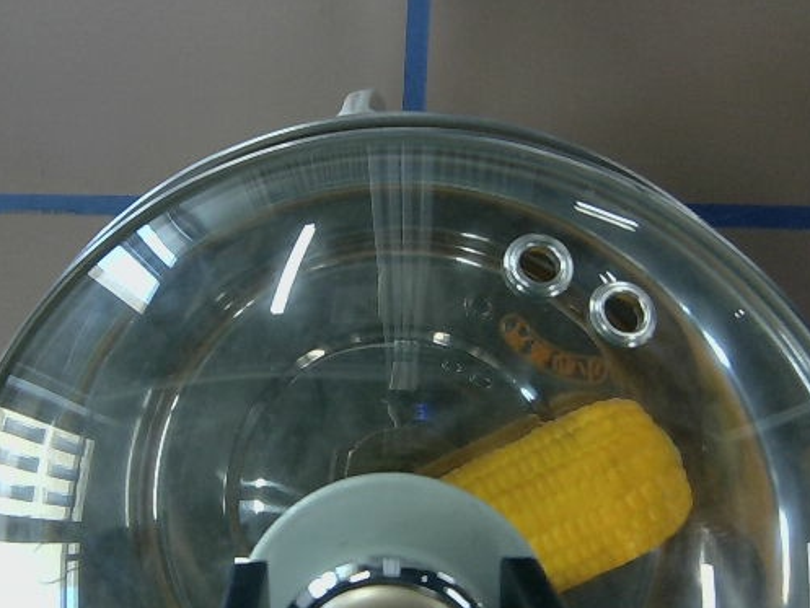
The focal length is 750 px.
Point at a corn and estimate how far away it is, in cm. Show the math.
Position in the image: (584, 478)
Edges: (542, 426), (609, 571)
Span in the image = √((609 - 542)² + (571 - 426)²) = 160 px
Real span ≈ 4.8 cm
Distance from the camera = focal length × real span / span in the image = 750 × 4.8 / 160 = 22.5 cm
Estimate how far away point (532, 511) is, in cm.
23.1
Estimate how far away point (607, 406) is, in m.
0.243
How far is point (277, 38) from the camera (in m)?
0.350
